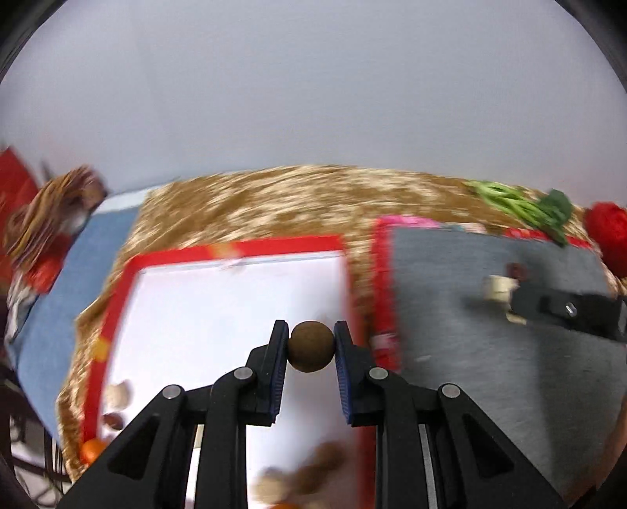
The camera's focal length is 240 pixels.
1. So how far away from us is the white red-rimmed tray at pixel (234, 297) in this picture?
About 0.238 m
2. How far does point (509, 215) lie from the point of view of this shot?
About 0.270 m
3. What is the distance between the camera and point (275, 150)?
About 0.352 m
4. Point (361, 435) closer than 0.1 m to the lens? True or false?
False
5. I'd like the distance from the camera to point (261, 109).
About 0.296 m
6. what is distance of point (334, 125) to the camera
About 0.307 m
